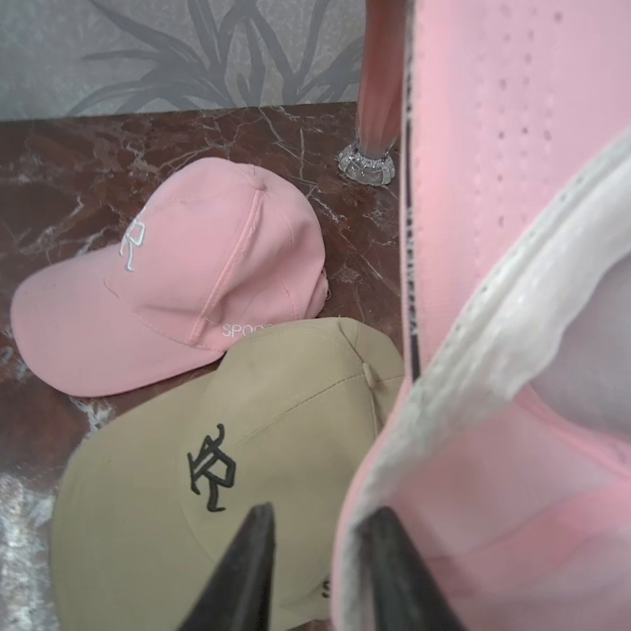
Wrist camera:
In the gripper frame, the vertical correction needed to align with the off-white sweatband at (508,328) is 5.3 centimetres up.
The off-white sweatband at (508,328) lies to the gripper's right.
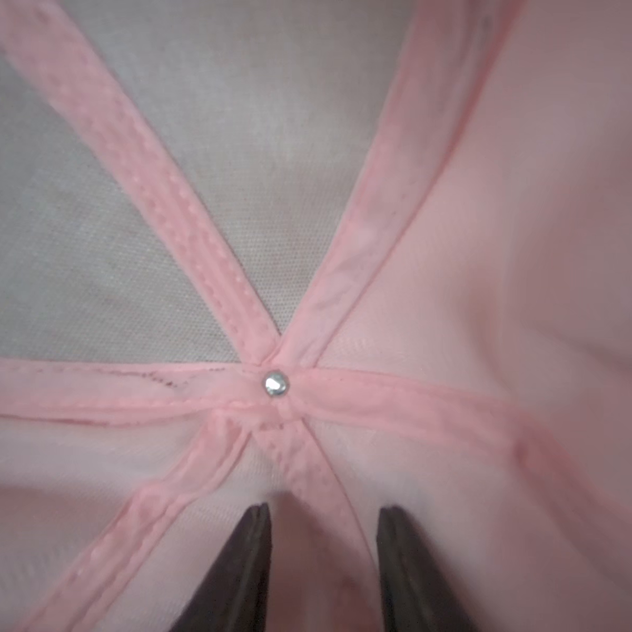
In the gripper frame, the vertical correction needed to align with the rivet at (275,383) is 2.3 centimetres up.
The rivet at (275,383) lies to the gripper's left.
